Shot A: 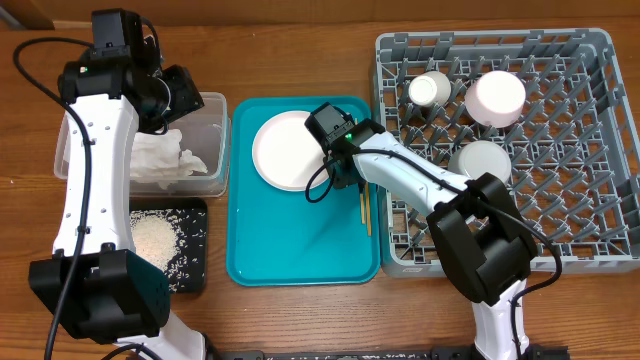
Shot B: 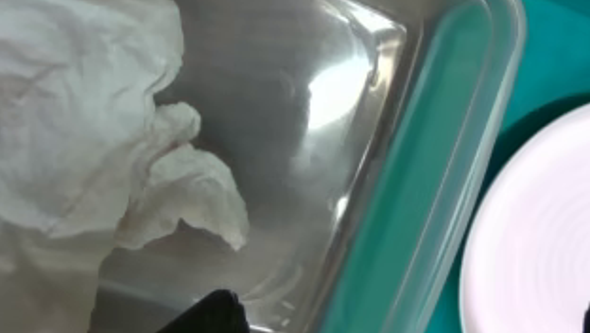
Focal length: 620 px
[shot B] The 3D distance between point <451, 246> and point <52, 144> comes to 0.144 m.
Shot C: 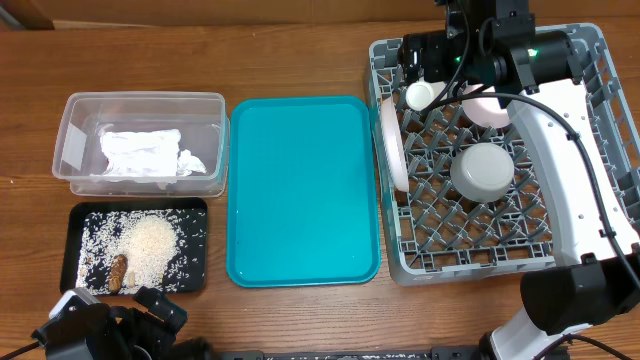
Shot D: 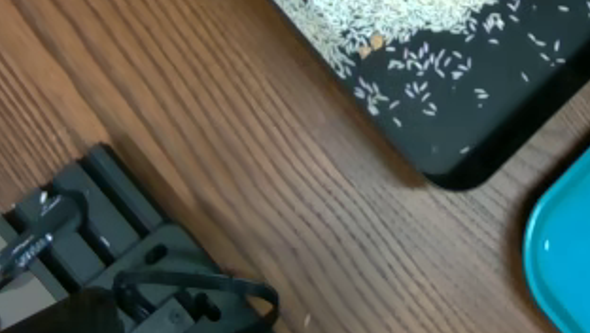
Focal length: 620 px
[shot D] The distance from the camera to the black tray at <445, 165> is 0.343 m.
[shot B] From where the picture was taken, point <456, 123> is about 0.214 m away.
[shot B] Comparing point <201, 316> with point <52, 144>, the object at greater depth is point <52, 144>.
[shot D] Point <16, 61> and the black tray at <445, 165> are 0.230 m apart.
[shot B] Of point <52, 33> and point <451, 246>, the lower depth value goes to point <451, 246>.
